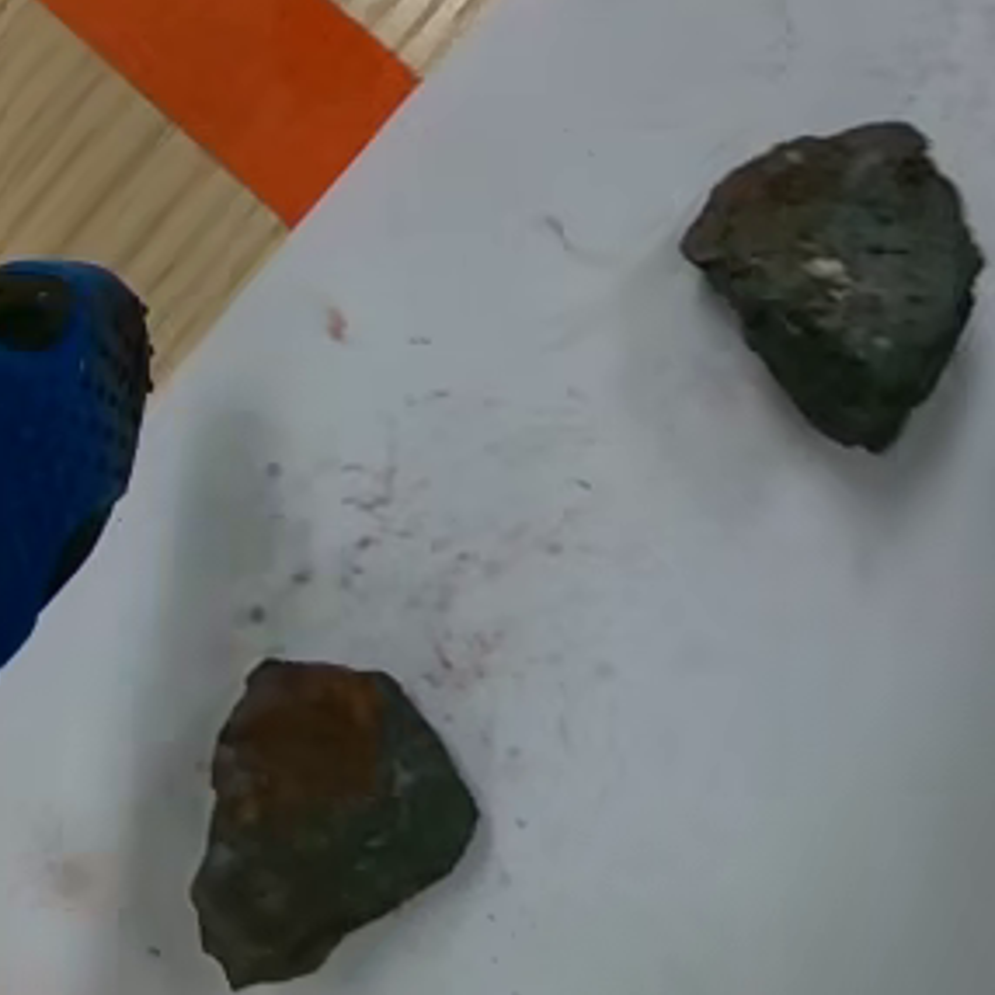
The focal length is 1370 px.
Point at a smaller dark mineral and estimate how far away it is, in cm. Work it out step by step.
Position in the image: (342, 801)
Opposite edges: (193, 886), (424, 719)
Size in pixels = √((424 - 193)² + (886 - 719)²) = 285 px
Real size ≈ 2.4 cm
Distance = focal length × real size / size in pixels = 1370 × 2.4 / 285 = 11.5 cm
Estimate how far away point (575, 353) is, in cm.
13.2
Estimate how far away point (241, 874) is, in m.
0.116
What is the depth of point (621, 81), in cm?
13.3
